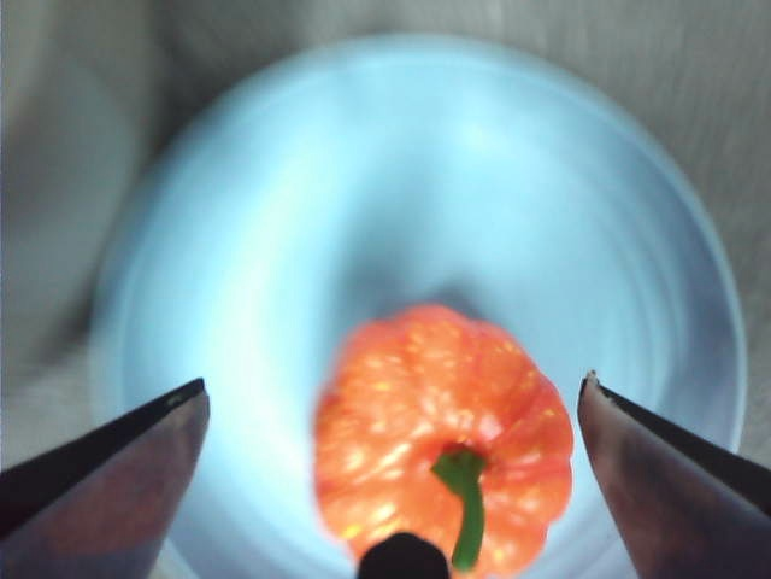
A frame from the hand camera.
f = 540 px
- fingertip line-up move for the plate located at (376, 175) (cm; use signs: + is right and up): -1, +4
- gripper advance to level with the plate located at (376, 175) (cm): 8
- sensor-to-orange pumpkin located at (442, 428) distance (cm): 14
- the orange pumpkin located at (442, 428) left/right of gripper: right
